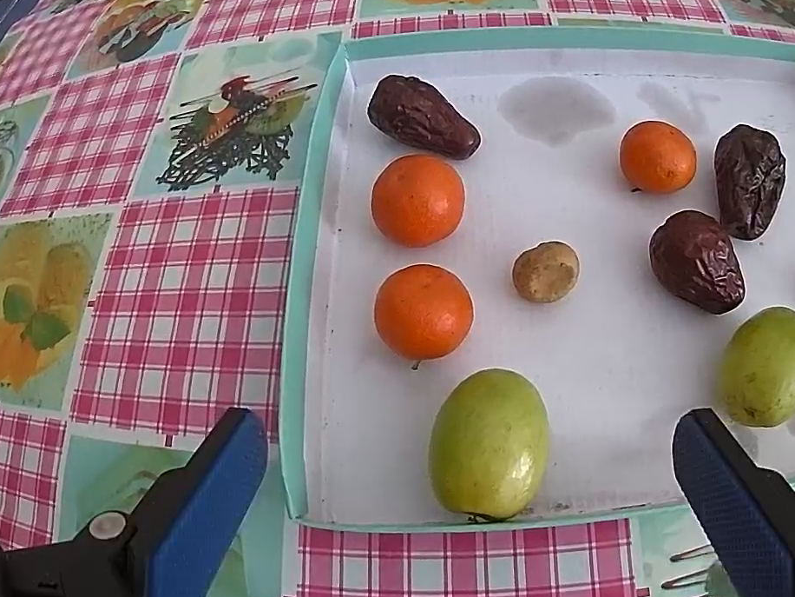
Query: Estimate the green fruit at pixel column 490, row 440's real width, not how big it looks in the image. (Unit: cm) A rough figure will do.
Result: 4
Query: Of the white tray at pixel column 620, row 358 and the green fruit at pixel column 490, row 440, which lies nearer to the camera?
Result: green fruit
